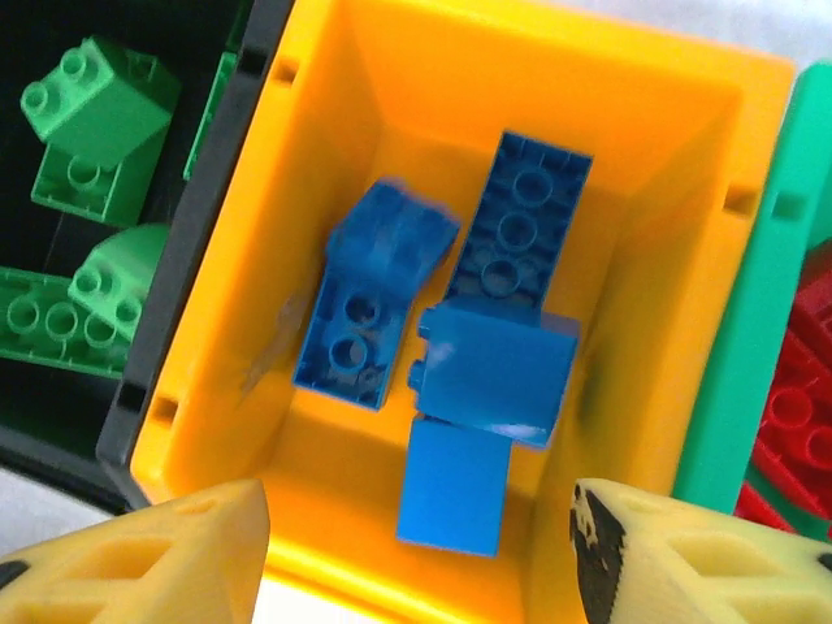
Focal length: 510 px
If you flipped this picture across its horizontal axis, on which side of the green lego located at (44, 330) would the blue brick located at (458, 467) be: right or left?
right
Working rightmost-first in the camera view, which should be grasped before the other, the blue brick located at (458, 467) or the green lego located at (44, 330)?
the blue brick
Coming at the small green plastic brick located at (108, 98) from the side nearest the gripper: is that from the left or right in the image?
right
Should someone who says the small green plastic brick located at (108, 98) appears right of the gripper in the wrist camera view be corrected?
yes
